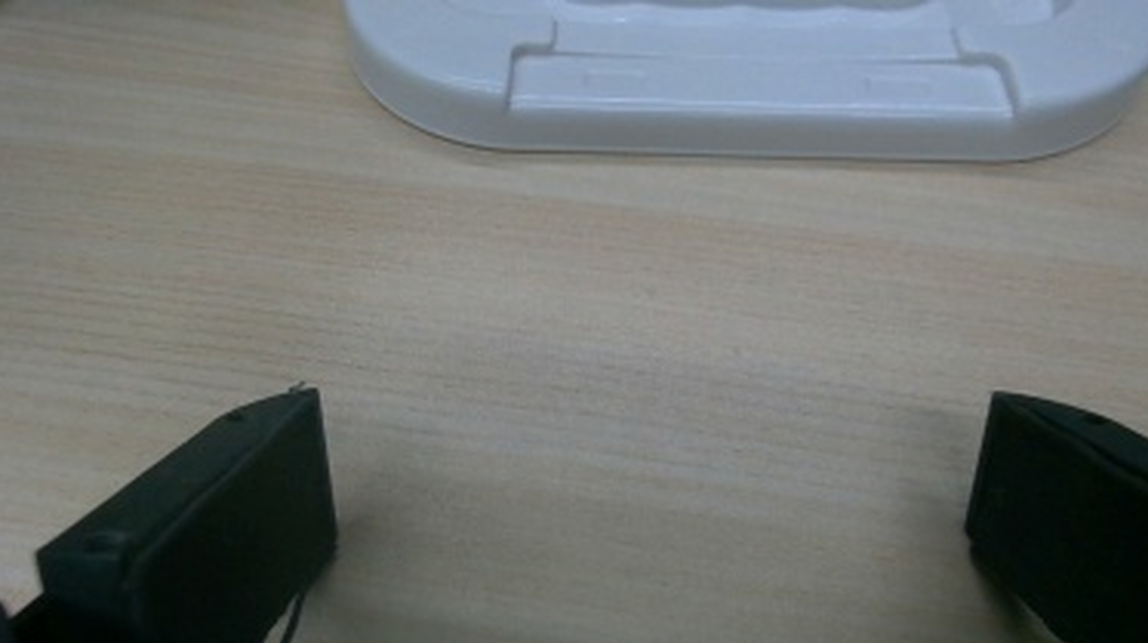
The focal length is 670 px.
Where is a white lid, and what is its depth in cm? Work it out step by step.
Position in the image: (767, 78)
Opposite edges: (361, 79), (1140, 79)
Size in the image = 1140 - 361 = 779 px
Real size ≈ 14.9 cm
Distance from the camera = focal length · real size / size in the image = 670 · 14.9 / 779 = 12.8 cm
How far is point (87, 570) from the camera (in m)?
0.050
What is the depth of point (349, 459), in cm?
10.3
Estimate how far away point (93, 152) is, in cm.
13.3
